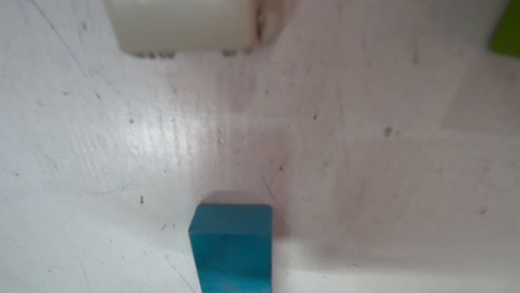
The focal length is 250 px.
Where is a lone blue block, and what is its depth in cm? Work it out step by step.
Location: (232, 265)
Opposite edges: (196, 269), (271, 269)
Size in pixels = 271 - 196 = 75 px
Physical size ≈ 2.9 cm
Depth = focal length · physical size / size in pixels = 250 · 2.9 / 75 = 9.7 cm
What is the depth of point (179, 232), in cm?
11.3
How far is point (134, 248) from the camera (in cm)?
12.4
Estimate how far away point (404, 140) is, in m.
0.079
